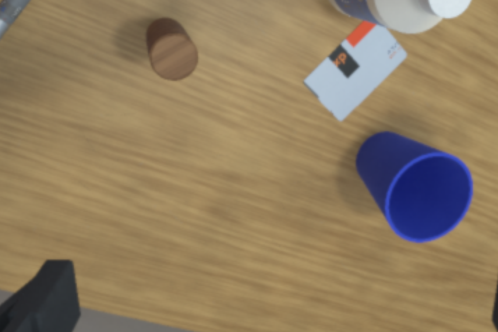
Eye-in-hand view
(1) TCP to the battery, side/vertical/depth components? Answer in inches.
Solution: 7.7 inches left / 0.4 inches up / 11.0 inches forward
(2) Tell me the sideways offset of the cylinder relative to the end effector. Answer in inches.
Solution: 2.9 inches left
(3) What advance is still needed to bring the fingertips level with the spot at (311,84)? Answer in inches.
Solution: 13.9 inches
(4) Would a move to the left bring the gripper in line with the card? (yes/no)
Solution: no
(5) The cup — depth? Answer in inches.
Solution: 19.0 inches
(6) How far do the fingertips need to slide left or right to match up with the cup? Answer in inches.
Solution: 4.7 inches right
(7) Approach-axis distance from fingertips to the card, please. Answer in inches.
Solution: 14.3 inches
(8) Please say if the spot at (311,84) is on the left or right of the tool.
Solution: right
